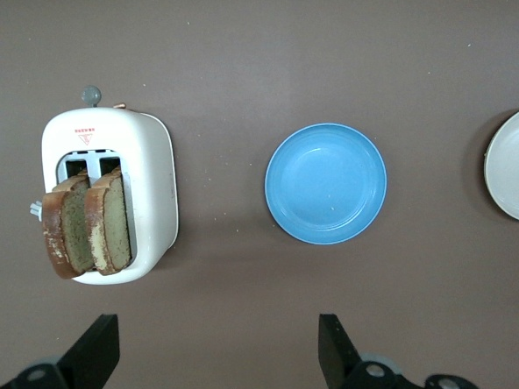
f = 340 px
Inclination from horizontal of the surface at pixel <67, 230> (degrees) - 88°
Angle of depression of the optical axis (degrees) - 81°
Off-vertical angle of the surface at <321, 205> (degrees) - 89°
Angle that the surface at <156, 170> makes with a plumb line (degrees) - 2°
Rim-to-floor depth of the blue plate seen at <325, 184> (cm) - 1.3 centimetres
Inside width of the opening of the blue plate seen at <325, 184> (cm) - 18.4 centimetres
